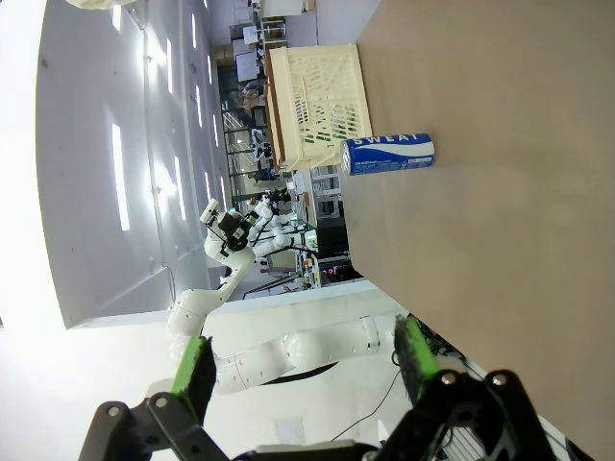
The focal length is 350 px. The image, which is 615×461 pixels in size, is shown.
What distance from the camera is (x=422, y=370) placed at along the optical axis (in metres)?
0.106

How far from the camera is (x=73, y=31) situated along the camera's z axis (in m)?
1.990

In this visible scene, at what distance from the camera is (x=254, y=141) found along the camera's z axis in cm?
577.8

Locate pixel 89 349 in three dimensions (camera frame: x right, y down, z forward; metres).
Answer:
(-1.421, 0.737, 1.847)

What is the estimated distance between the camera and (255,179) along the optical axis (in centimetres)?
608.3

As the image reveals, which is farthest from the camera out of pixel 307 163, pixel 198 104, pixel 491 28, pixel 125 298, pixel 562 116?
pixel 198 104

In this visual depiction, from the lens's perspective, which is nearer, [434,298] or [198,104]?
[434,298]

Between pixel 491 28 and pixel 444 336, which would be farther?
pixel 444 336

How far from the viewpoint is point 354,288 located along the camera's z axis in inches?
76.32

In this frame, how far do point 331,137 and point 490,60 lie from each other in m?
0.437

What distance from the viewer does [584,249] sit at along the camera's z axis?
0.733 feet

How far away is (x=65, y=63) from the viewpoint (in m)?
1.956

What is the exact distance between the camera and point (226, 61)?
5735mm

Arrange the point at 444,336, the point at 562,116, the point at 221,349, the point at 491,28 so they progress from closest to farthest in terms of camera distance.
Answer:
the point at 562,116, the point at 491,28, the point at 444,336, the point at 221,349

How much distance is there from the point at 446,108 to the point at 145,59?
180.36 inches

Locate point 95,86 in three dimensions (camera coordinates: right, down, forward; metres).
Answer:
(-1.925, -1.358, 2.500)

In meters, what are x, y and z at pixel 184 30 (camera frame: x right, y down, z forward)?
(-2.215, -3.725, 5.165)

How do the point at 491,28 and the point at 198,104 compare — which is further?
the point at 198,104

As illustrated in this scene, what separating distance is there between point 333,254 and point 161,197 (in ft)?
7.579

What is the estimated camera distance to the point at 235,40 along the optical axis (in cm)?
543.7

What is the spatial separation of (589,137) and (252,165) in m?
6.091

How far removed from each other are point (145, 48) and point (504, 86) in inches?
186.52

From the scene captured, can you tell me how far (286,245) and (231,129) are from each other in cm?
360.8
